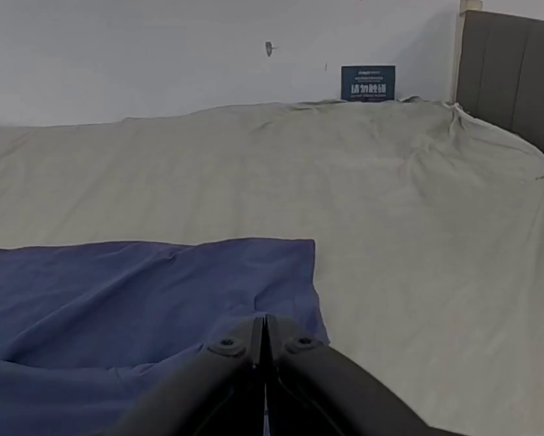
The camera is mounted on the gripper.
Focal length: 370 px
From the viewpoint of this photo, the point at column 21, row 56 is ninety-eight centimetres away.
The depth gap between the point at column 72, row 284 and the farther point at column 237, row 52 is fifty-eight centimetres.
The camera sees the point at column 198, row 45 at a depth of one hundred one centimetres.
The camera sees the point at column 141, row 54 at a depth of one hundred one centimetres.
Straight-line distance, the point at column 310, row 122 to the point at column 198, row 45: forty-three centimetres.
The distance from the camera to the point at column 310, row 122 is ninety-one centimetres.
